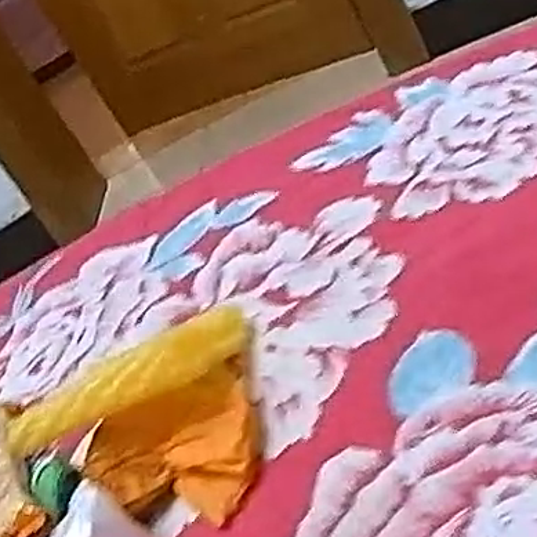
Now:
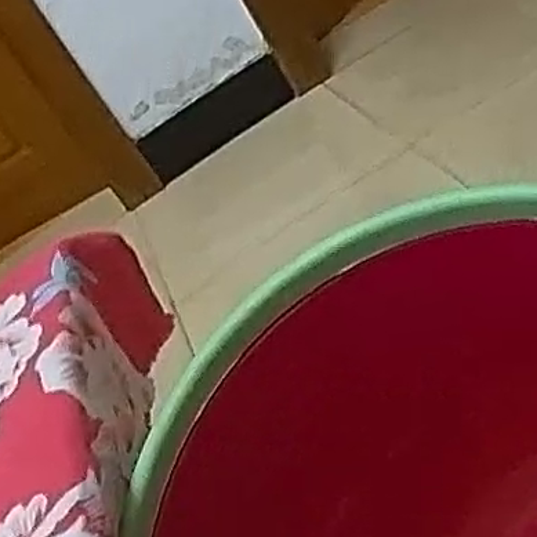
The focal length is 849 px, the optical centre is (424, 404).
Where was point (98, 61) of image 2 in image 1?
out of view
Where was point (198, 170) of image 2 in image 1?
[466, 51]
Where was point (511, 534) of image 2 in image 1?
out of view
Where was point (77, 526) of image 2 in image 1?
out of view
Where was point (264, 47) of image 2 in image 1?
out of view
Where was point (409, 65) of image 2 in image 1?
out of view
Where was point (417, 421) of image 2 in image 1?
out of view
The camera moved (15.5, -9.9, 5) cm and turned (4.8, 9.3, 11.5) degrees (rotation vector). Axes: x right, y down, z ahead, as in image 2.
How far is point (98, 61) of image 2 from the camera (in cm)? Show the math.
In image 1: out of view, so can't triangulate
Depth by eye ≈ 155.6 cm
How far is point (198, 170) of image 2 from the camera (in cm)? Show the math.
In image 1: (466, 51)
Lens distortion: too large to triangulate
Depth by eye ≈ 174.5 cm
